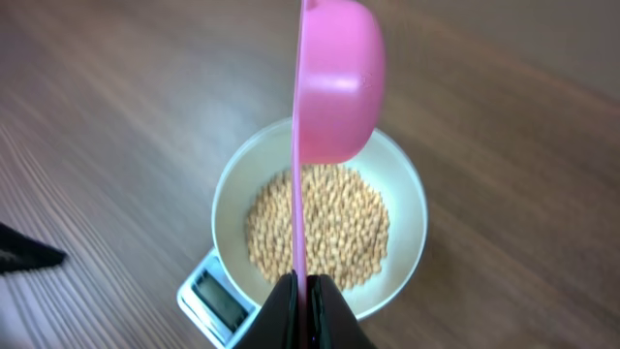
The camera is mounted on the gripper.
What is the distance between the camera and the point at (361,220)? No need to be exact.
From the lens, the point at (361,220) is about 29 centimetres away.

For this image, determine the depth of the point at (92,292). No need to be exact.
The point at (92,292) sits 34 centimetres from the camera.

If I'm looking through this camera, how far away is the point at (193,122)? No need to be exact.
From the lens, the point at (193,122) is about 41 centimetres away.

is the point at (29,93) nearer to camera compared to the point at (572,58)
Write 1 for yes and 0 for no.
0

What's the camera depth reading for the point at (178,117)? No need to be exact.
The photo places the point at (178,117) at a depth of 42 centimetres.

Taking 50 centimetres as the threshold, is the point at (390,147) beyond it from the camera? Write 1 for yes and 0 for no.
0

